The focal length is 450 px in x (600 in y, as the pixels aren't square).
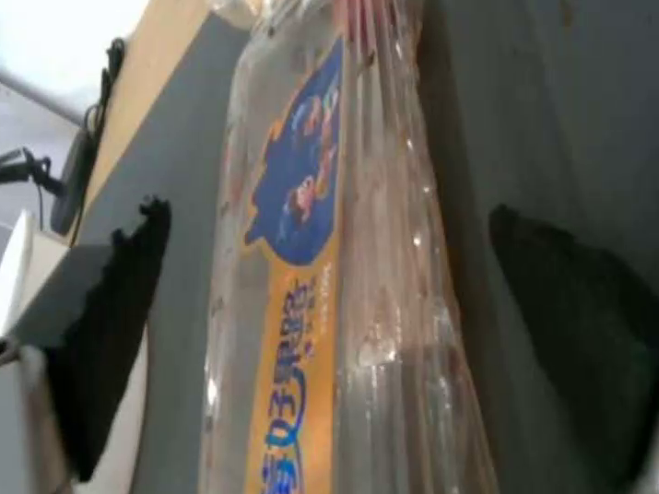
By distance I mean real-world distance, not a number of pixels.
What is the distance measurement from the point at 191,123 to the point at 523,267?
0.302m

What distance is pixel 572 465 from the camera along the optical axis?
0.111 meters

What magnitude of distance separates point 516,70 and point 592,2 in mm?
24

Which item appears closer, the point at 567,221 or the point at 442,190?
the point at 567,221

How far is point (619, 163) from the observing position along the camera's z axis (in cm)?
11.9

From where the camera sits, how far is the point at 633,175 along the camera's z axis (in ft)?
0.382

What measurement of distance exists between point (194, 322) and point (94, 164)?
1.695ft

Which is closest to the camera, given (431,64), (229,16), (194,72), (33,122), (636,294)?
(636,294)

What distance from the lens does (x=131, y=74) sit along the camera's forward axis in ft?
2.059

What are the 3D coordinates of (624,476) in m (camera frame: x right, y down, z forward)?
(0.053, 0.031, 0.087)

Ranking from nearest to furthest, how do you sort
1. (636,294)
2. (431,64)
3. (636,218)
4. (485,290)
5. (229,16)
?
(636,294), (636,218), (485,290), (431,64), (229,16)

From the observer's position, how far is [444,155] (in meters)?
0.162

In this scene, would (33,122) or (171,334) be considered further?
(33,122)

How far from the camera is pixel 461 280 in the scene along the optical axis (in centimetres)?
14.5

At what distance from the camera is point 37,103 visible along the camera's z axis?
826 millimetres

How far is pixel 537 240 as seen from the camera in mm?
112

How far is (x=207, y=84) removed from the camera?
0.350m

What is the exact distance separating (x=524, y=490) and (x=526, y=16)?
0.356ft

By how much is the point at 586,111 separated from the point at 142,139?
1.421 feet

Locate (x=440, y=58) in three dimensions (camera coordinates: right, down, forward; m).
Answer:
(0.042, -0.054, 0.173)

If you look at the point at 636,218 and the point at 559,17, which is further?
the point at 559,17

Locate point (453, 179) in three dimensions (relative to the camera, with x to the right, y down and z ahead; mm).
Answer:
(42, -17, 157)

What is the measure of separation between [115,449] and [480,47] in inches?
9.68
